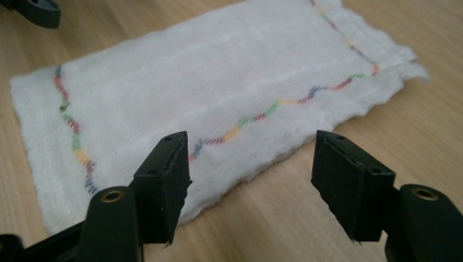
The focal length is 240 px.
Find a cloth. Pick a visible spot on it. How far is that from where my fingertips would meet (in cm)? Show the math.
Where the fingertips would meet: at (249, 144), depth ~ 11.2 cm
Cloth: at (262, 72), depth ~ 18.8 cm
Ahead = object depth - fingertip depth = 18.8 - 11.2 = 7.6 cm
Right of the fingertips ~ 1.6 cm
Down from the fingertips ~ -5.3 cm
Straight-line distance = sqrt(ahead**2 + right**2 + down**2) = sqrt(7.6**2 + 1.6**2 + (-5.3)**2) = 9.4 cm
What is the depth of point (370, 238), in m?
0.069
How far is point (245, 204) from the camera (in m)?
0.138
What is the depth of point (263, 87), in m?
0.181
